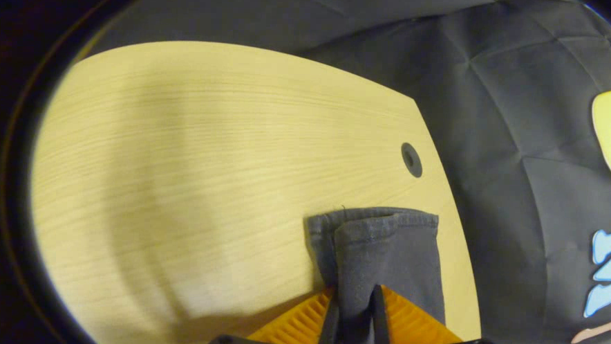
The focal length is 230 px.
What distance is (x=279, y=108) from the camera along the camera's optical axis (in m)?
0.18

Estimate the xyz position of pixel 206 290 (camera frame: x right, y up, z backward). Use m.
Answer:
(-0.061, -0.071, -0.098)

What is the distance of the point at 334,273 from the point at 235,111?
154mm

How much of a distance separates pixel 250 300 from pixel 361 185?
15.4 cm

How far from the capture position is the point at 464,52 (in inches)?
18.34

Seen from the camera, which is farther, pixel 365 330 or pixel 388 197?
pixel 388 197

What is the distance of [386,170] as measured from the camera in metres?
0.25

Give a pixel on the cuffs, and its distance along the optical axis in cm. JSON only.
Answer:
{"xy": [382, 232], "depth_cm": 14.4}

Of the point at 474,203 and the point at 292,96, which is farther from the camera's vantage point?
the point at 474,203

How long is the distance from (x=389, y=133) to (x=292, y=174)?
18.7cm

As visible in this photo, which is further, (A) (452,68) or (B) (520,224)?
(A) (452,68)

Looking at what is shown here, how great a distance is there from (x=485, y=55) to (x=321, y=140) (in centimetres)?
67.7

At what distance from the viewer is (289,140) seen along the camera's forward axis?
6.97 inches

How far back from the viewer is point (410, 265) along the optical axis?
16.6 centimetres

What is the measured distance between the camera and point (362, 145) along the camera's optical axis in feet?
0.77

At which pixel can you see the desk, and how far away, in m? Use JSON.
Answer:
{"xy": [202, 149], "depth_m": 0.133}

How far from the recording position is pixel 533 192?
1.039 feet

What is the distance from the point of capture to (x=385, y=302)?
0.342 feet

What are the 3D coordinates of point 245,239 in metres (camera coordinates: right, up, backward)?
(-0.038, -0.045, -0.126)
